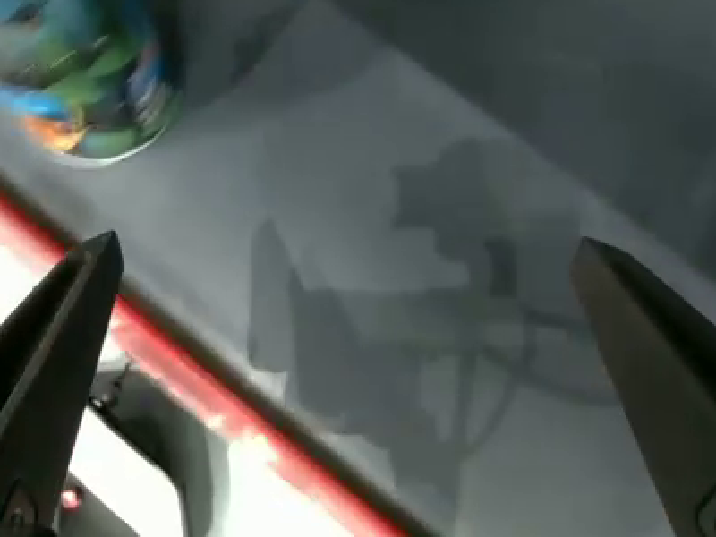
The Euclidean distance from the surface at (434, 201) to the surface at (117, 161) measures 13 cm.
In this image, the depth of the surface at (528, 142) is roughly 26 cm.
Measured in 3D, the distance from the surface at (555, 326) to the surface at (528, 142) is 8 cm.
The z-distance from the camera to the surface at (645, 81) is 27 cm.
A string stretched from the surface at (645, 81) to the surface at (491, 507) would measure 19 cm.
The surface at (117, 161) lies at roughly 23 cm from the camera.
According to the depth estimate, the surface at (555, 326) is 25 cm from the camera.
